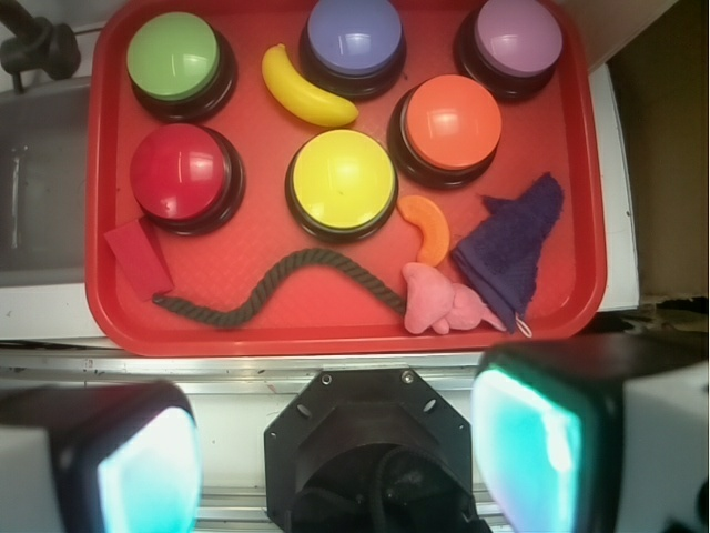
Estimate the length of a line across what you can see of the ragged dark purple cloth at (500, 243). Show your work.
True size ≈ 5.3 cm
Edges: (469, 233), (539, 256)
Apparent size = √((539 − 469)² + (256 − 233)²) = 74 px
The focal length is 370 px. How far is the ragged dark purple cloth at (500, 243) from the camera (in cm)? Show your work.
Distance = focal length × true size / apparent size = 370 × 5.3 / 74 = 26.5 cm
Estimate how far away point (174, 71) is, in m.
0.26
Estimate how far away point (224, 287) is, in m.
0.29
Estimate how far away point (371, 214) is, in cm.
26.4
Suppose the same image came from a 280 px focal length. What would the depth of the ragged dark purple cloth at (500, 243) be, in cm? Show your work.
Distance = focal length × true size / apparent size = 280 × 5.3 / 74 = 20.1 cm
